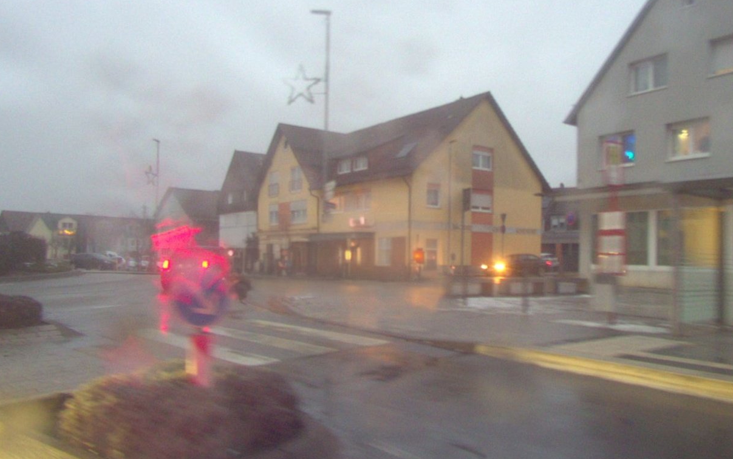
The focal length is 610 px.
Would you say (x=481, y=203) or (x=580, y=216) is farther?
(x=481, y=203)

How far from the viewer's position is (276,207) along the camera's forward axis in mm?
53843

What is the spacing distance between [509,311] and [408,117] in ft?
120

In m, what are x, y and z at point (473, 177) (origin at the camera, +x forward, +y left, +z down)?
(40.38, -7.28, -3.40)

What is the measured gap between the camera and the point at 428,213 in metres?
38.1

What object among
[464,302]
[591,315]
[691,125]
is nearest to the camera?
[591,315]

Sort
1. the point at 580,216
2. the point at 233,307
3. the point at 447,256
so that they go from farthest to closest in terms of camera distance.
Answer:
the point at 447,256 > the point at 580,216 > the point at 233,307

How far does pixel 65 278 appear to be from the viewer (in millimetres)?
22030

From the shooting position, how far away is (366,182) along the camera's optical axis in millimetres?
41698

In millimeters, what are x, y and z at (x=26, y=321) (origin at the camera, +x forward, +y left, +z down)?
(10026, 5423, 1443)

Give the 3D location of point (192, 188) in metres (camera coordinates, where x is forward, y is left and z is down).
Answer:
(77.41, 21.65, -5.03)

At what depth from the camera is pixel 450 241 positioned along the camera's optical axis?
39.0m

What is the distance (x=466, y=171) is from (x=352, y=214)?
8633mm

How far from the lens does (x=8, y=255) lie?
22.6 meters

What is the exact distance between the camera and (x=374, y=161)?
4251 centimetres

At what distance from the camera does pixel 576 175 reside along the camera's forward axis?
92.8ft

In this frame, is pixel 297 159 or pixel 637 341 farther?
pixel 297 159

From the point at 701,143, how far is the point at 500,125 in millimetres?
20524

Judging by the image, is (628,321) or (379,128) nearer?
(628,321)

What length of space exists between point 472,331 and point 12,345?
6677 millimetres

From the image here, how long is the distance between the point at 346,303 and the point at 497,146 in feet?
99.4

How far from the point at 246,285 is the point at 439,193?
34840 millimetres

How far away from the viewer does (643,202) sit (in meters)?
23.5
